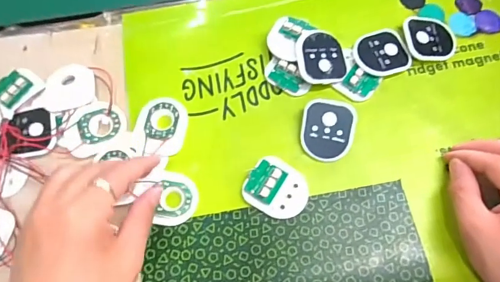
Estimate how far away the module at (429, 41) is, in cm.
41.0
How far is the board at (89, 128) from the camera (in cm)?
38.2
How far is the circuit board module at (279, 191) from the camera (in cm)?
36.7
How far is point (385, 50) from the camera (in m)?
0.399
